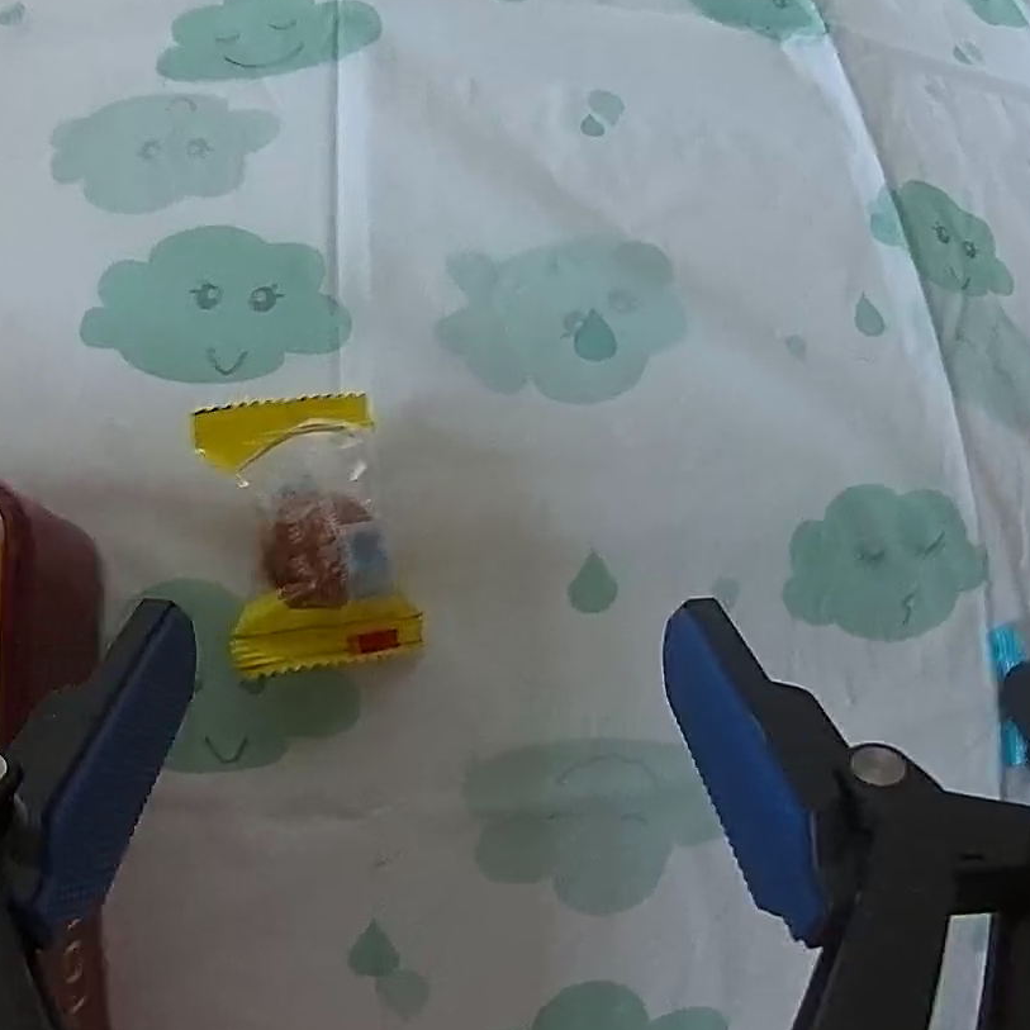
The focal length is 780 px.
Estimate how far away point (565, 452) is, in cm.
18.6
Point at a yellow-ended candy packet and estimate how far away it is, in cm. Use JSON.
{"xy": [328, 601], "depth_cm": 14.9}
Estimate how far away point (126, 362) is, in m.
0.184
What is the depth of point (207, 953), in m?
0.140
